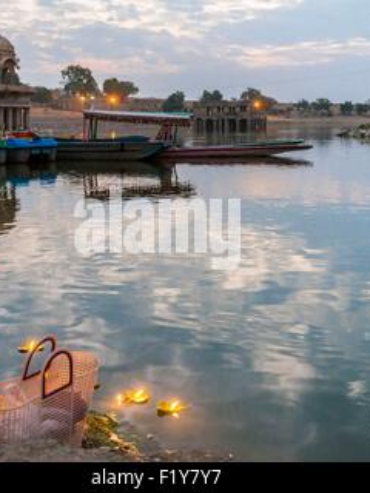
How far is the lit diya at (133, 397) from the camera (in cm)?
613.5
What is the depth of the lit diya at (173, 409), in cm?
589.5
